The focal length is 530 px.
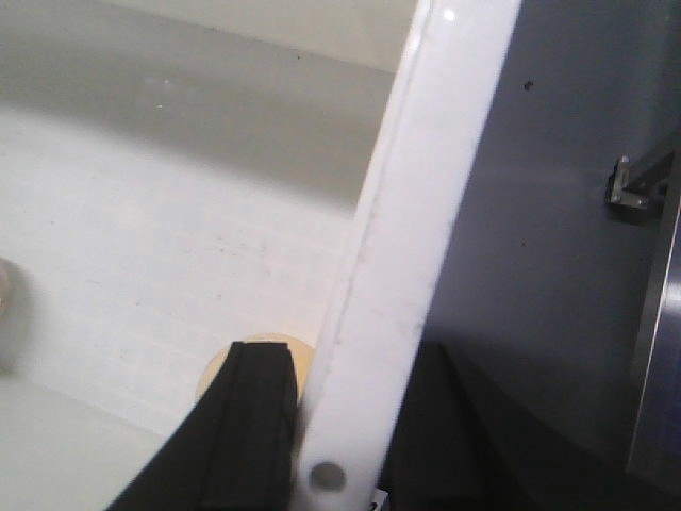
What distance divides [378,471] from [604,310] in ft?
3.727

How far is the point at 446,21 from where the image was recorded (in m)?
0.088

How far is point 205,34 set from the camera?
345 millimetres

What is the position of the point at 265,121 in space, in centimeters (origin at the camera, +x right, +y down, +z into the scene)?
(-4.7, -7.4, 33.6)

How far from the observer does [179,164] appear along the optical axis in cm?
34.6

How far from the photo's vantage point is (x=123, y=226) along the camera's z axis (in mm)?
355

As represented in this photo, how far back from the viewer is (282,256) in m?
0.332

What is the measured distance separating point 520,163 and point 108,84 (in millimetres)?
965

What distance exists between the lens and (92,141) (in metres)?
0.362

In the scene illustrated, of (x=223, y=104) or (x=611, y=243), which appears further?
(x=611, y=243)

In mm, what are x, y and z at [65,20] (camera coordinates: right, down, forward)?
(-185, -147, 359)

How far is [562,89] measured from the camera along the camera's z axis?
116.8cm

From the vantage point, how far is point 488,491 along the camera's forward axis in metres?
0.072

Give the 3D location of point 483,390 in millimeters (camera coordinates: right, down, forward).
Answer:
(24, 26, 90)

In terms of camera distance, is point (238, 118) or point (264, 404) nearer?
point (264, 404)

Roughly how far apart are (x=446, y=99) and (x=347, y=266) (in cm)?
3.2

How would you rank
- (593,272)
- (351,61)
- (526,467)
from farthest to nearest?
(593,272)
(351,61)
(526,467)

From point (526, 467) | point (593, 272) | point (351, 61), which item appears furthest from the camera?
point (593, 272)

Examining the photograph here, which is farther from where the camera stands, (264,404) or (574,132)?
(574,132)

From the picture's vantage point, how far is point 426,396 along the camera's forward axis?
0.091 metres

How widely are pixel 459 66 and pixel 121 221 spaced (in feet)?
1.035

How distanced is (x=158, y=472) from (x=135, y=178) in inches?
12.27

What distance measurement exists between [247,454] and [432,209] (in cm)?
4.7
